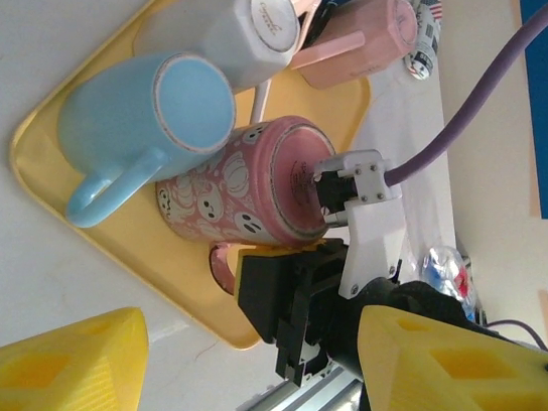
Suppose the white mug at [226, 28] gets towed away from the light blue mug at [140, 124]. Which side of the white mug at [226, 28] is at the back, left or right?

Left.

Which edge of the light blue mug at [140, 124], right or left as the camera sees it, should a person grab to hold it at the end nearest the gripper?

Right.

